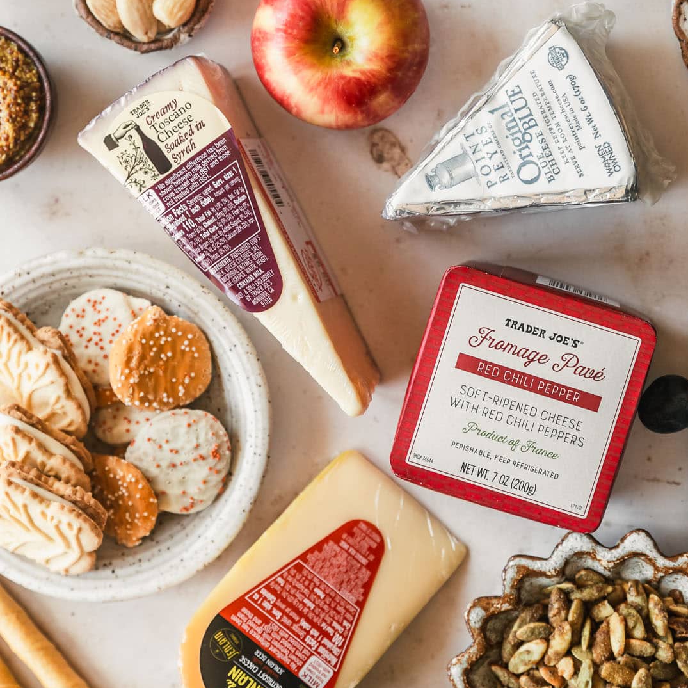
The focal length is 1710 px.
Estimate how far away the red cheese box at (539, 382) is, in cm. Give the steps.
Opposite edges: (540, 276), (471, 502)
True size ≈ 9.4 cm
Size in the image = √((540 − 471)² + (502 − 276)²) = 236 px
Depth = focal length × true size / size in the image = 1710 × 9.4 / 236 = 68.1 cm
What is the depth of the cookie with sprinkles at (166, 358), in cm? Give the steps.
Opposite edges: (156, 305), (156, 410)
True size ≈ 4.4 cm
Size in the image = 410 − 305 = 105 px
Depth = focal length × true size / size in the image = 1710 × 4.4 / 105 = 71.7 cm
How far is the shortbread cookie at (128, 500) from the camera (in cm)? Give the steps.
Opposite edges: (104, 454), (132, 547)
True size ≈ 4.1 cm
Size in the image = √((132 − 104)² + (547 − 454)²) = 97 px
Depth = focal length × true size / size in the image = 1710 × 4.1 / 97 = 72.3 cm
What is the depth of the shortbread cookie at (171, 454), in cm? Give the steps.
Opposite edges: (125, 458), (230, 458)
True size ≈ 4.5 cm
Size in the image = 230 − 125 = 105 px
Depth = focal length × true size / size in the image = 1710 × 4.5 / 105 = 73.3 cm
